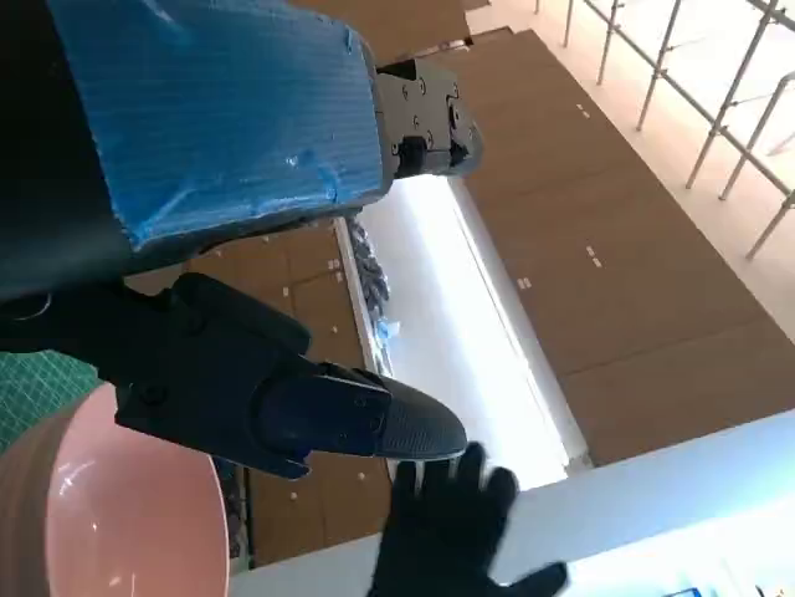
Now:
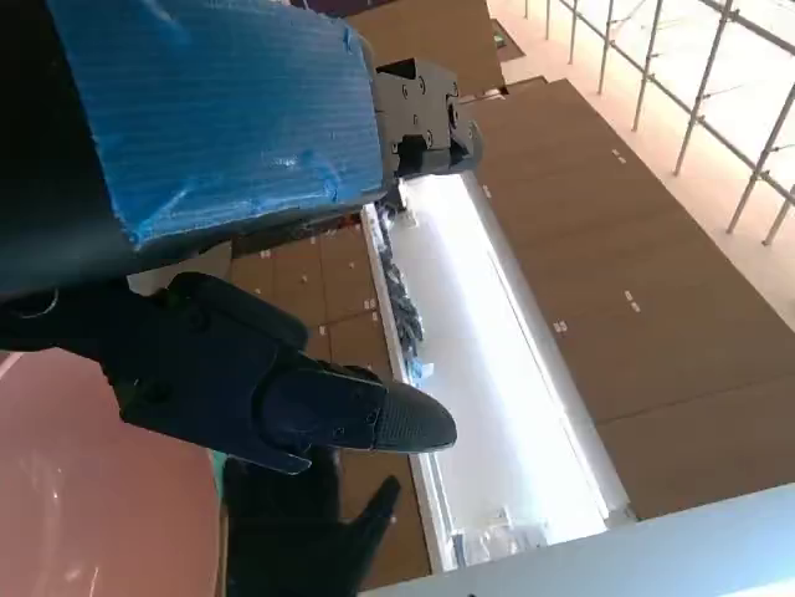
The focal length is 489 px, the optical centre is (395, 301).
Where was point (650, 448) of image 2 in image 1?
[608, 399]
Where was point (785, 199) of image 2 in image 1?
[742, 154]
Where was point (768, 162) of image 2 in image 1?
[726, 117]
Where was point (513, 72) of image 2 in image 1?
[478, 22]
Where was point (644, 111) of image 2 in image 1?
[608, 64]
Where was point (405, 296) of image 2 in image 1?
[370, 255]
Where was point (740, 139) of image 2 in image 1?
[701, 94]
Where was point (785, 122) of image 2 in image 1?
[744, 76]
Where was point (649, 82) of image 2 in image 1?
[614, 34]
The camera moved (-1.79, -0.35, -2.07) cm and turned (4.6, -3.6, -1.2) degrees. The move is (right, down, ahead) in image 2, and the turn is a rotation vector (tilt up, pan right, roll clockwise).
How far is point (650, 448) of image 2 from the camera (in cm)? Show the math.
Same point in image 1: (608, 399)
Lens distortion: small
Corrected for the turn = (608, 399) rotated by (-4.6, 3.6, 1.2) degrees = (648, 449)
Disparity in x = 648 - 650 = -2 px, too small to triangulate
Depth ~ 179.4 cm
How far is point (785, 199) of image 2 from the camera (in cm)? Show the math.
Same point in image 1: (742, 154)
Lens distortion: small
Corrected for the turn = (742, 154) rotated by (-4.6, 3.6, 1.2) degrees = (785, 198)
Disparity in y = 198 - 199 = -1 px, too small to triangulate
Depth ~ 266.1 cm
